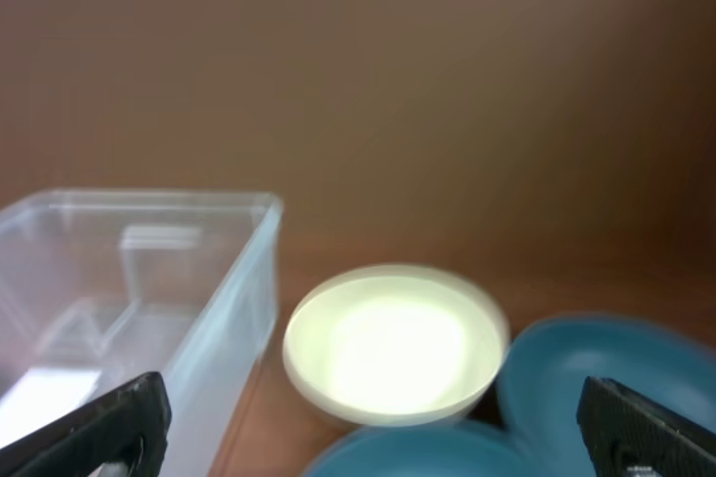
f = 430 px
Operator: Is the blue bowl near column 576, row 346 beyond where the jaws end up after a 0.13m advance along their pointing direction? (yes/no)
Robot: Yes.
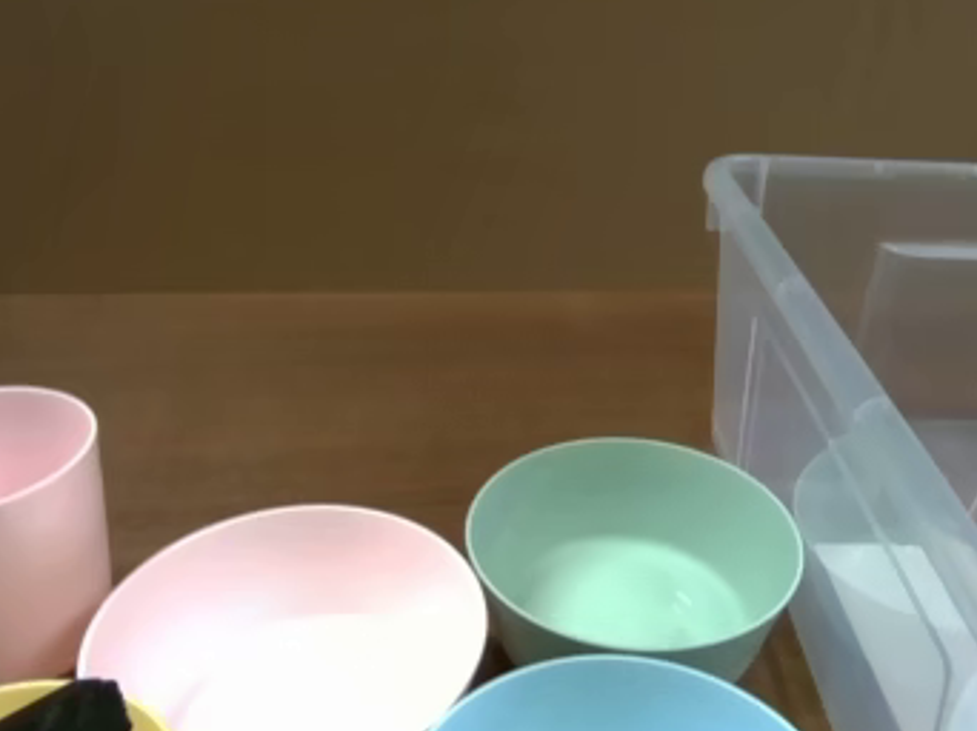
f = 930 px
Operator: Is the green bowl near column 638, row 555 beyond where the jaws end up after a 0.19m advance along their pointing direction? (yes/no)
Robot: Yes.
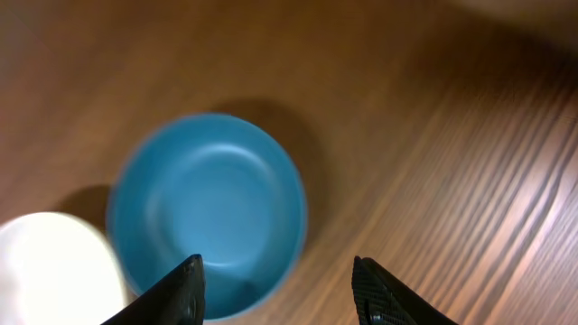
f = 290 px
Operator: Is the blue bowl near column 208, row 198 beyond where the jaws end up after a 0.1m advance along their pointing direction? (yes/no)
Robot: Yes.
